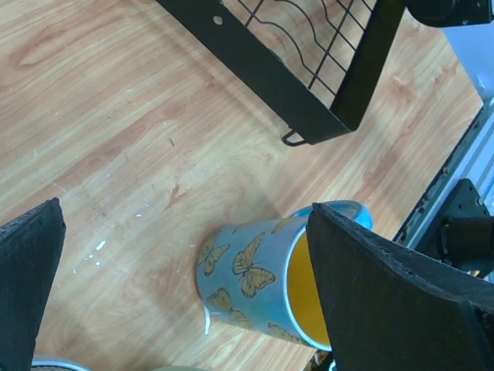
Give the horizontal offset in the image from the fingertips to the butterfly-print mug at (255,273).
Maybe 4.5 cm right.
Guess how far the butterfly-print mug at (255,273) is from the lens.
That's 27.9 cm.
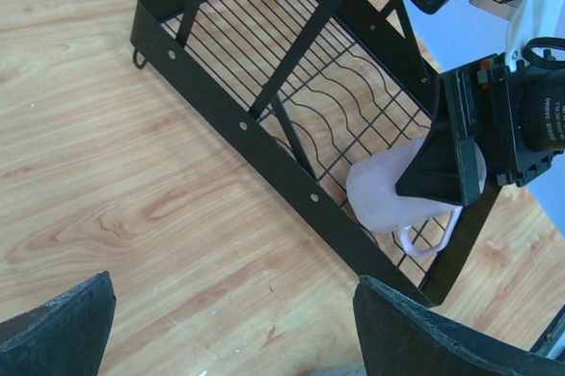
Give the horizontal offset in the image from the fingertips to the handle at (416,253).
Maybe 19.2 cm right.
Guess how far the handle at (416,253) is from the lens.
That's 44.6 cm.
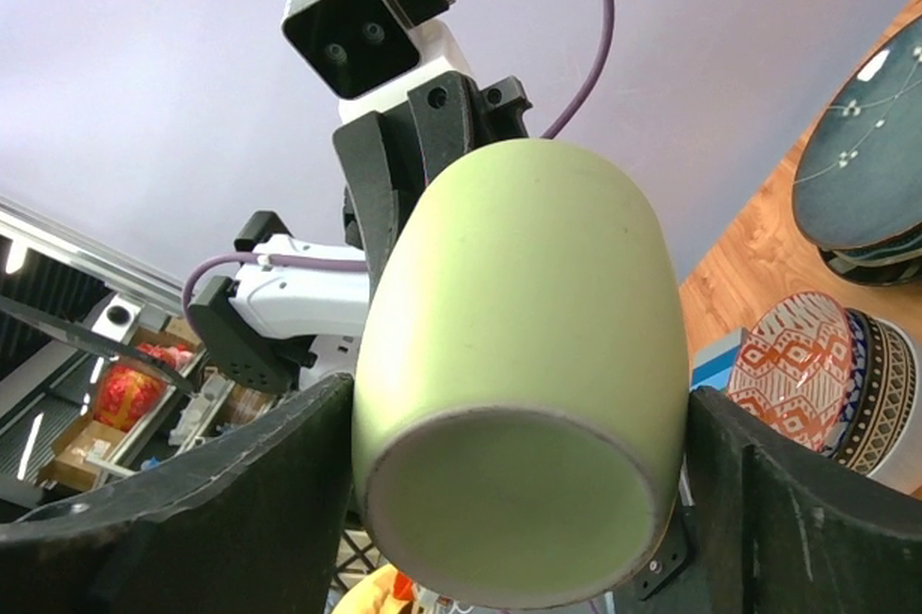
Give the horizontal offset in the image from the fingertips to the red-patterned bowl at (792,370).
Maybe 16.7 cm right.
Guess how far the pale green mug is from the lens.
That's 10.9 cm.
